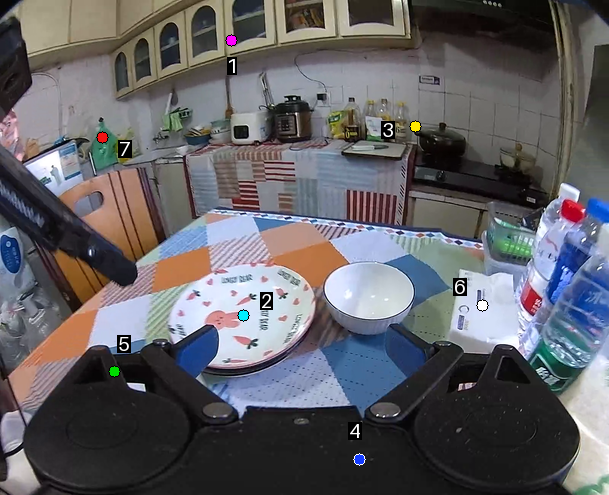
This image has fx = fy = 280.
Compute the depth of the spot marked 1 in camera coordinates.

48.5 inches

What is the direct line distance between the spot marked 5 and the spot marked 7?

104.0 inches

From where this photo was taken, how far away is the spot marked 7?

70.9 inches

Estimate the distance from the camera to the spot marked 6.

11.9 inches

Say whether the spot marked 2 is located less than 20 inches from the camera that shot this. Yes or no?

Yes

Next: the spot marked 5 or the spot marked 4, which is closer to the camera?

The spot marked 4

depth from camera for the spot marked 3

53.7 inches

